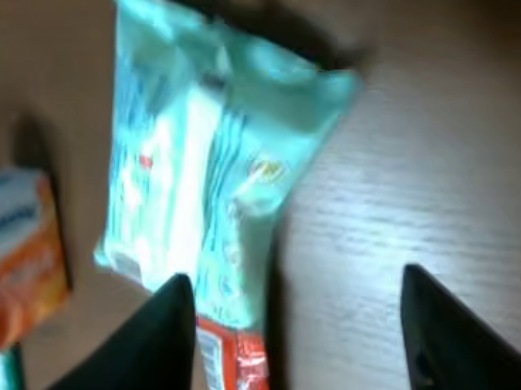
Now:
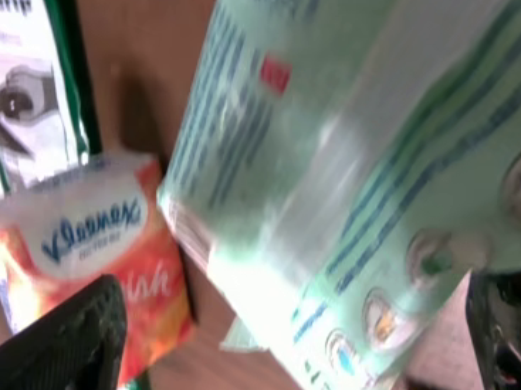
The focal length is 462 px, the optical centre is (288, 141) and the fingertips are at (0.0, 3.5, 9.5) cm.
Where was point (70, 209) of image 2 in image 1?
out of view
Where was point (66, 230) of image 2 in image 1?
out of view
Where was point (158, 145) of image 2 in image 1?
[48, 166]
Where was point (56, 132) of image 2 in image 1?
out of view
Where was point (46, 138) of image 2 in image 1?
out of view
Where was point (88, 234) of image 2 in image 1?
[1, 227]
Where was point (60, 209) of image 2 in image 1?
out of view
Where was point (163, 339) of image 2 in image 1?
[47, 303]
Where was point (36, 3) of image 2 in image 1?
out of view
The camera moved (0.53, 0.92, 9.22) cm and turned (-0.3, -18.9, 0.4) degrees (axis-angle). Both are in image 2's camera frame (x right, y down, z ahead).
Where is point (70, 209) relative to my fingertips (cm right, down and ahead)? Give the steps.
Same point in image 1: out of view, so can't triangulate
Depth ≈ 13.0 cm
Right of the camera = (x - centre x) · depth / focal length = (70 - 288) · 13.0 / 462 = -6.1 cm
Down from the camera = (y - centre y) · depth / focal length = (209 - 141) · 13.0 / 462 = 1.9 cm
From the fingertips = (right, down, depth) - fingertips = (-6.1, 1.9, 13.0) - (0.0, 3.5, 9.5) = (-6.1, -1.6, 3.5) cm
Between the fingers? no
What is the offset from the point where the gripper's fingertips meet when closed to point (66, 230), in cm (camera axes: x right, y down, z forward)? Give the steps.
Same point in image 1: out of view, so can't triangulate
Depth ≈ 12.8 cm
Right of the camera = (x - centre x) · depth / focal length = (66 - 288) · 12.8 / 462 = -6.2 cm
Down from the camera = (y - centre y) · depth / focal length = (230 - 141) · 12.8 / 462 = 2.5 cm
From the fingertips = (right, down, depth) - fingertips = (-6.2, 2.5, 12.8) - (0.0, 3.5, 9.5) = (-6.2, -1.0, 3.3) cm
Between the fingers? no
